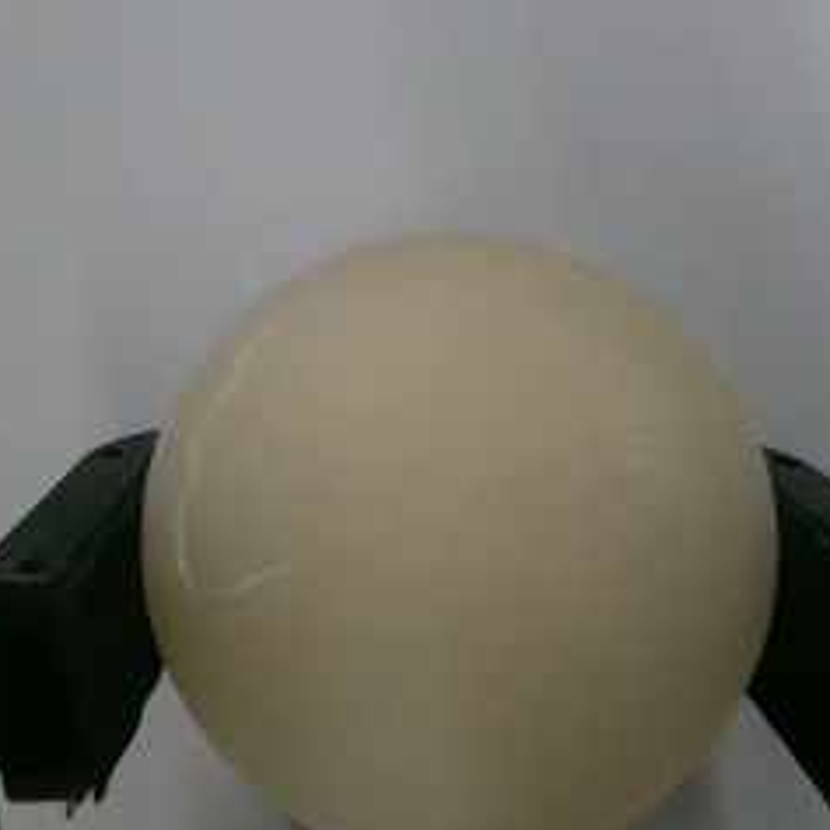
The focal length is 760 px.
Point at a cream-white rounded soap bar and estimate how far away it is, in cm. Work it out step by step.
Pixel: (460, 551)
Endpoints: (145, 537), (775, 537)
Span in the image = 775 - 145 = 630 px
Physical span ≈ 6.1 cm
Distance from the camera = focal length * physical span / span in the image = 760 * 6.1 / 630 = 7.4 cm
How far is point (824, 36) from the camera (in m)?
0.11
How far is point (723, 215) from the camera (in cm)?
11.0
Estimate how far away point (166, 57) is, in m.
0.11
